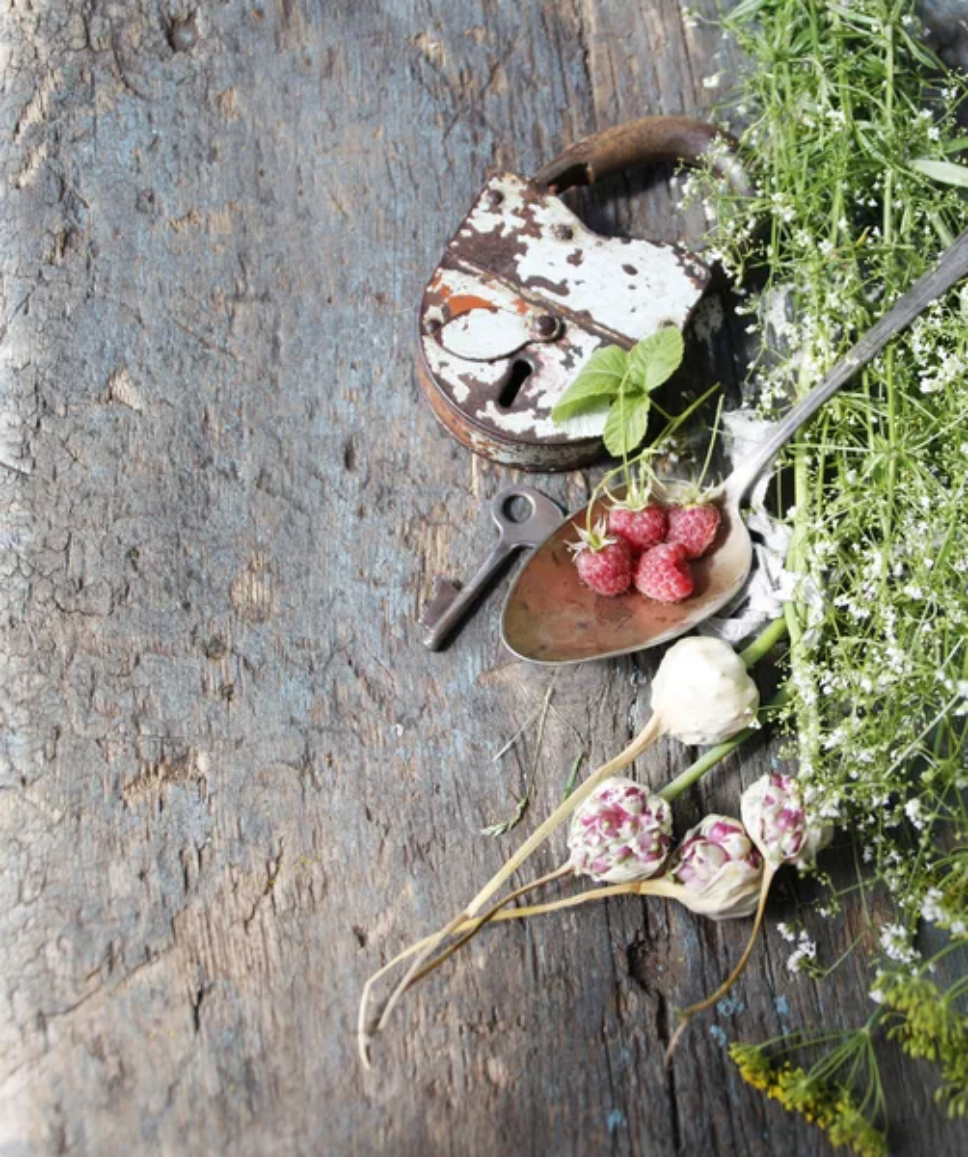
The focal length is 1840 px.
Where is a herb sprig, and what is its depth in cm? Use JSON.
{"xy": [623, 388], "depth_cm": 48.2}
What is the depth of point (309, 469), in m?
0.509
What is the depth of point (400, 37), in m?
0.556
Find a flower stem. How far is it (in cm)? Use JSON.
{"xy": [519, 859], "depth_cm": 45.8}
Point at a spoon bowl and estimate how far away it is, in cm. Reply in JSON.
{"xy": [621, 618], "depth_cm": 48.5}
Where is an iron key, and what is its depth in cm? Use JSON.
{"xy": [506, 546], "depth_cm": 49.7}
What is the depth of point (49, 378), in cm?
51.1
